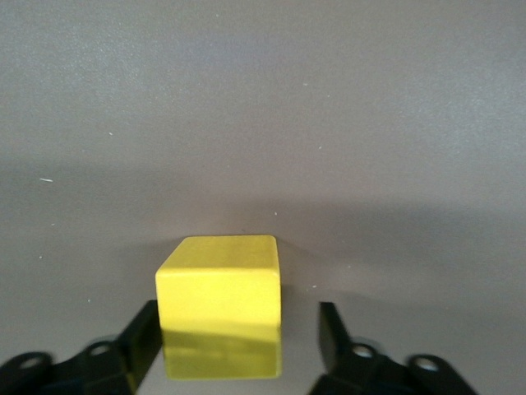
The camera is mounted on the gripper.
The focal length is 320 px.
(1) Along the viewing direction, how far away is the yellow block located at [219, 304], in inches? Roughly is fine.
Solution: The yellow block located at [219, 304] sits about 5 inches away.
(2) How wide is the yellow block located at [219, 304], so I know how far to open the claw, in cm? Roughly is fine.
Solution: Probably around 5 centimeters.
